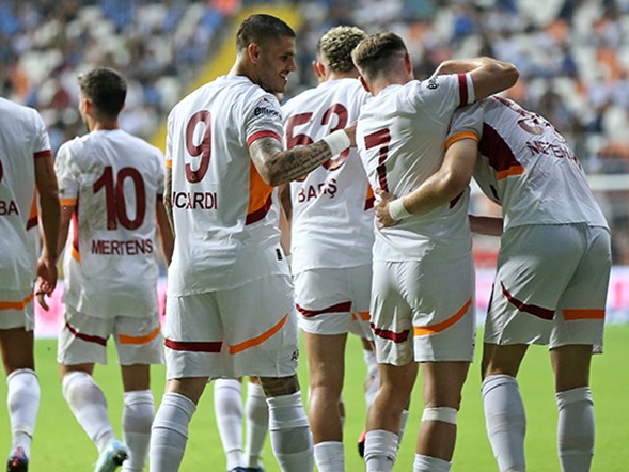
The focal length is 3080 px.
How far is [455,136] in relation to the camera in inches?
497

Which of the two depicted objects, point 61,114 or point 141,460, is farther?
point 61,114

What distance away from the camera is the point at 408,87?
1272 cm

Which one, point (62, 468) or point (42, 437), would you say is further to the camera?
point (42, 437)

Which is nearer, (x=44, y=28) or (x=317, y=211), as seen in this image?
(x=317, y=211)

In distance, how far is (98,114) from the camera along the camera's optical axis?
1695cm

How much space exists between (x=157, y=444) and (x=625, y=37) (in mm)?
52909

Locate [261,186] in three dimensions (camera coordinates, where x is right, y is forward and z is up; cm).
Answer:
(-23, 1304, 21)

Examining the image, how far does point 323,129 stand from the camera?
15.2 m

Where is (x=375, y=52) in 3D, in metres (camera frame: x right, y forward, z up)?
(0.26, 13.09, 0.78)

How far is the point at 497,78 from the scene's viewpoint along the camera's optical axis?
1256 cm

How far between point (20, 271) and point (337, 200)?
1.97 meters

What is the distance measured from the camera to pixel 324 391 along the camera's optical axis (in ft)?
47.2

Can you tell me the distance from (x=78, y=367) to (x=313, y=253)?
2768 millimetres

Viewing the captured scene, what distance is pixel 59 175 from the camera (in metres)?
17.1

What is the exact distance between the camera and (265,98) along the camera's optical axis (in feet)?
42.0

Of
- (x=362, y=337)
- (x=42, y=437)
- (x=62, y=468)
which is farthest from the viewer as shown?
(x=42, y=437)

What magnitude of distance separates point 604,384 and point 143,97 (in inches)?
1492

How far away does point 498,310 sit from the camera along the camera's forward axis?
500 inches

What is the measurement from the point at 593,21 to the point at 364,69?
175 ft

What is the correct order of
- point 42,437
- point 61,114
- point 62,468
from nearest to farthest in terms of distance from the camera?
1. point 62,468
2. point 42,437
3. point 61,114

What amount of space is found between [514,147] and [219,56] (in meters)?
56.0

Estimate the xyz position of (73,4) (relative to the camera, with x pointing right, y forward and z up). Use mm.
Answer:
(-5641, 71958, 5404)
